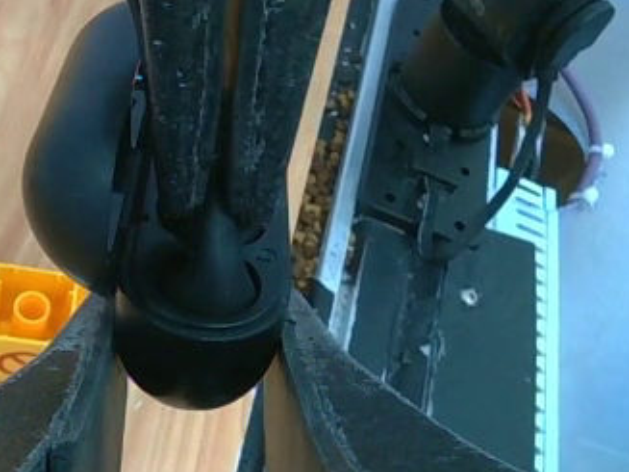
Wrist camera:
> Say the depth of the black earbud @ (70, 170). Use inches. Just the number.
4
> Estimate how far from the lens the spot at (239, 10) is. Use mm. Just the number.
88
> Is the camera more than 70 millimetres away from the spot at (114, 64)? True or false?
True
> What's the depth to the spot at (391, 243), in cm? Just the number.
44
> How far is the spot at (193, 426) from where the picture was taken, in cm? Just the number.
34
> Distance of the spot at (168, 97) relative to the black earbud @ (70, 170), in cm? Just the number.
2
